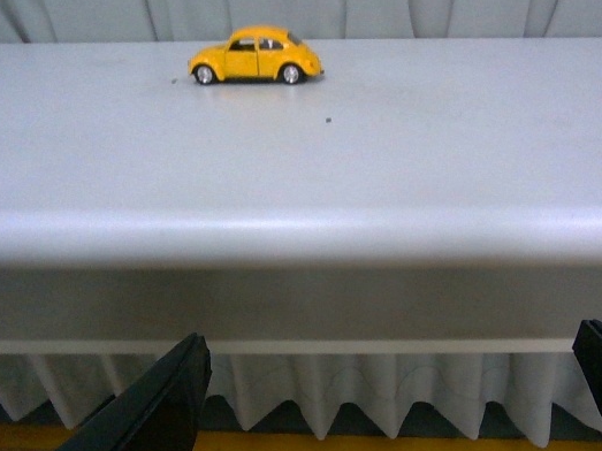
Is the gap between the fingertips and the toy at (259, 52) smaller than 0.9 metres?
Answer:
Yes
